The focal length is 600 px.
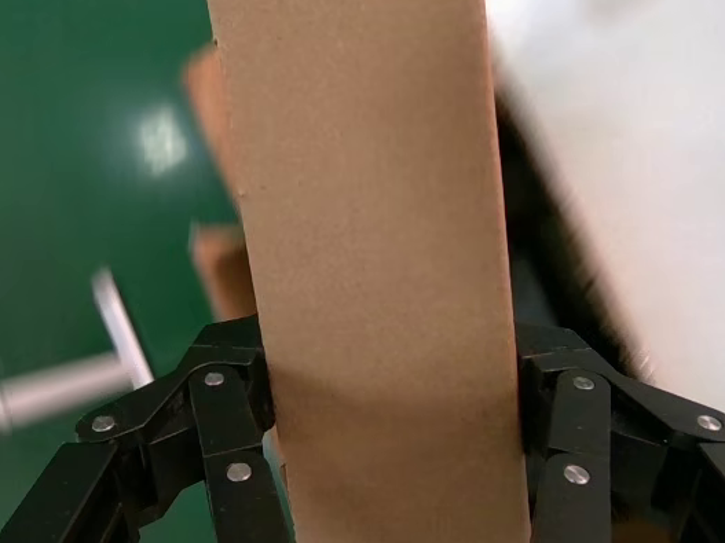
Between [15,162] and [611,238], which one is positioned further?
[15,162]

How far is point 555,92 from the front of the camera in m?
0.574

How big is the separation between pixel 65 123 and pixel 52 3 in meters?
0.174

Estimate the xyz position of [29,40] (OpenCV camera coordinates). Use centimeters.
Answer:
(-50.6, -35.1, 88.9)

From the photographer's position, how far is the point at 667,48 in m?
0.544

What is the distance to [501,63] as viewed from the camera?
0.581m

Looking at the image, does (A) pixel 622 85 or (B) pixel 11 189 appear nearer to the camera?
(A) pixel 622 85

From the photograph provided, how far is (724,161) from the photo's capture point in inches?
21.57

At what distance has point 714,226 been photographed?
558 mm

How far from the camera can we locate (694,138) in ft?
1.808

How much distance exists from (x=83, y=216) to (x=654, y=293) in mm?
791

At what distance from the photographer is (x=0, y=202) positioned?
0.931 m

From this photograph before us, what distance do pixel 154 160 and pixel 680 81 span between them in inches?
26.79

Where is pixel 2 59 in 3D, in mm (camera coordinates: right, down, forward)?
(-556, -327, 899)

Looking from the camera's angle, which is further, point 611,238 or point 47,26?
point 47,26

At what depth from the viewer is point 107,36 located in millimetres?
870

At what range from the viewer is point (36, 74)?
2.935 ft

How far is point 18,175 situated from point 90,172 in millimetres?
126

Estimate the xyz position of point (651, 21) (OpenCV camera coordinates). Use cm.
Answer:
(25.4, -22.1, 54.4)

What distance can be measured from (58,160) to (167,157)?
0.182 metres
